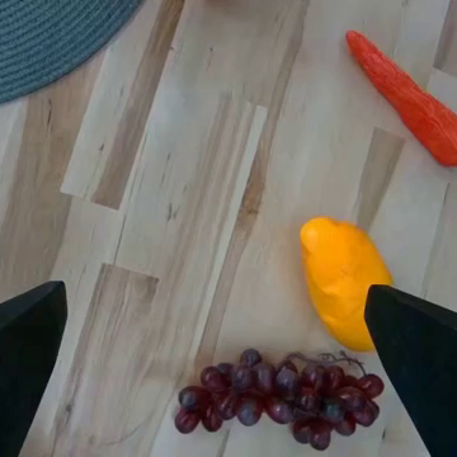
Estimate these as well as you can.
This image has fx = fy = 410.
Q: Looking at the image, is the red grapes located at 273,400 situated on the gripper's left or right? Tell me briefly.
A: Easy: right.
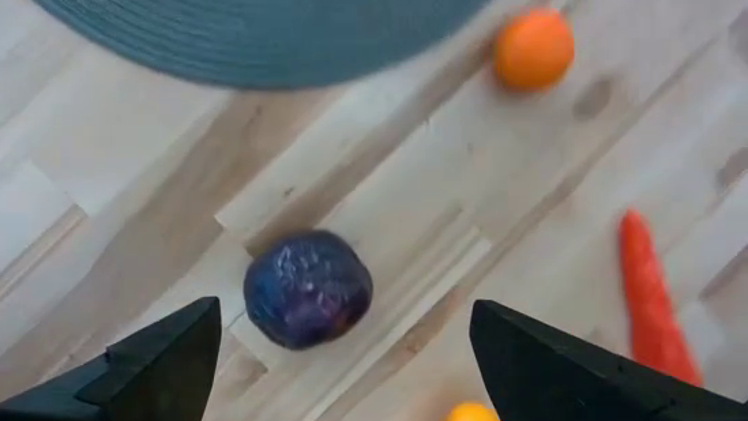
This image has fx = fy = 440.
Q: Looking at the image, is the purple plum situated on the gripper's left or right? Tell me briefly.
A: Easy: left.
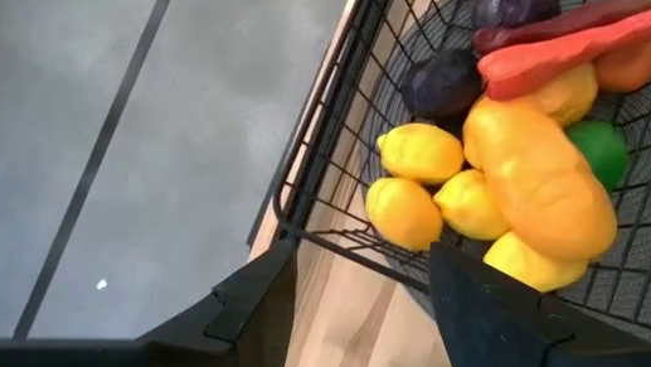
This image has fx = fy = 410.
Q: Looking at the image, is the orange mango located at 543,182 situated on the gripper's left or right? Tell me briefly.
A: Easy: right.
